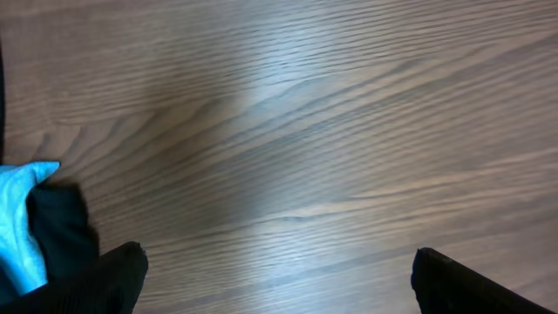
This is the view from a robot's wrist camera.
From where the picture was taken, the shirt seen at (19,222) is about 22.6 cm away.
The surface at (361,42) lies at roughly 25.3 cm from the camera.
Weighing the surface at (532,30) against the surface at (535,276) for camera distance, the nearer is the surface at (532,30).
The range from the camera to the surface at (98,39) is 22.7 cm.
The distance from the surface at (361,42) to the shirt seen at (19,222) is 32.5 cm.
